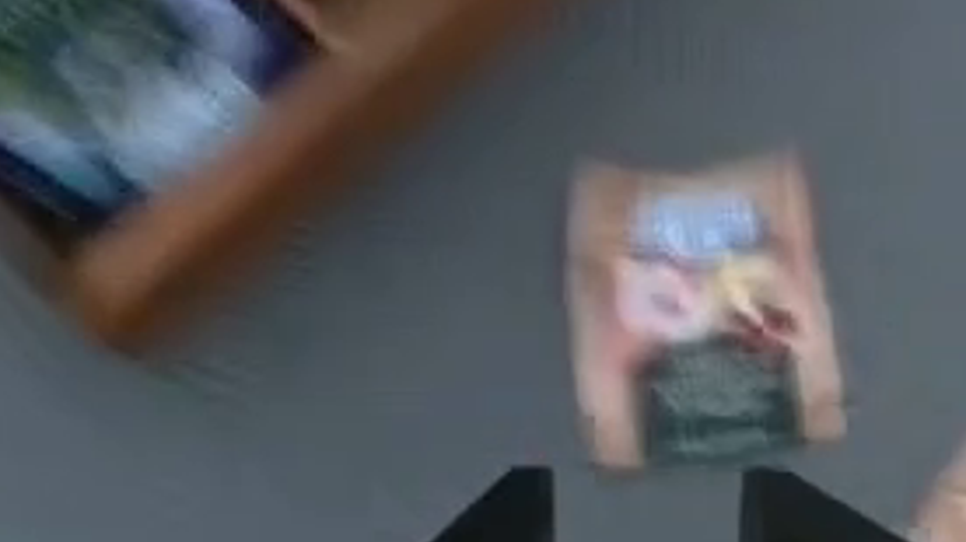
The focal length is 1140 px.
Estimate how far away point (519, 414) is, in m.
0.287
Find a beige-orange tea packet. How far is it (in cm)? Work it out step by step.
Location: (705, 358)
Endpoints: (691, 174), (715, 460)
Apparent span = √((715 - 691)² + (460 - 174)²) = 287 px
True span ≈ 7.5 cm
Distance from the camera = focal length · true span / apparent span = 1140 · 7.5 / 287 = 29.8 cm
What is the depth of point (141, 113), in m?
0.238
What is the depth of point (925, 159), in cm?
31.2
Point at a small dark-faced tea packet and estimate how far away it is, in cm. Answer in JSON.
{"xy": [75, 36], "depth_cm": 22.8}
